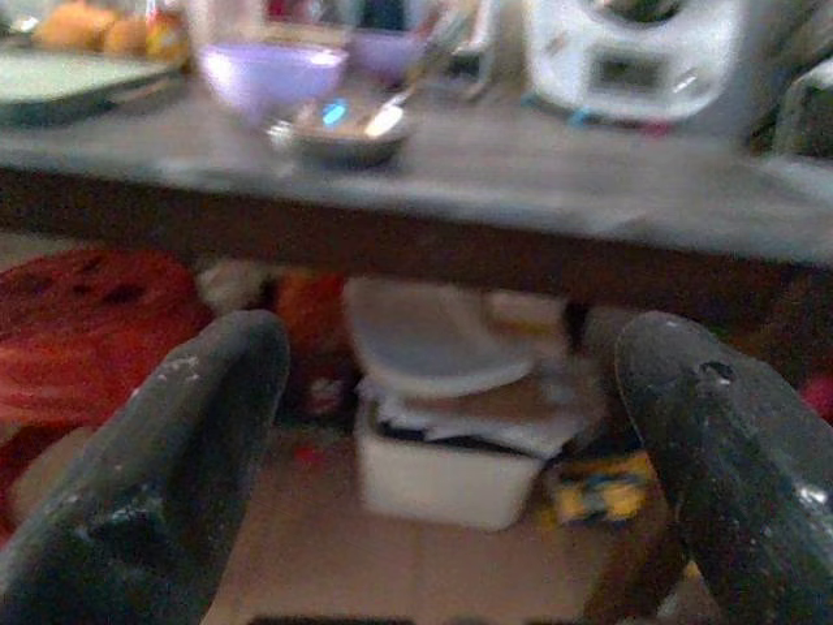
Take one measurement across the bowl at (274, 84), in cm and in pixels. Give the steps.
Real size ≈ 12.6 cm
Opposite edges: (208, 84), (339, 84)
Apparent size = 339 − 208 = 131 px
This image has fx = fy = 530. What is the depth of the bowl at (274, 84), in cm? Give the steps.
Distance from the camera = focal length × real size / apparent size = 530 × 12.6 / 131 = 51.0 cm
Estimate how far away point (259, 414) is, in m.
0.086
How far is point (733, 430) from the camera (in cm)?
6.8
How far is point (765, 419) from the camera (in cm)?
6.7
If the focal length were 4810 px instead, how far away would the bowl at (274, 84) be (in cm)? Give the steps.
Distance from the camera = focal length × real size / apparent size = 4810 × 12.6 / 131 = 462.6 cm
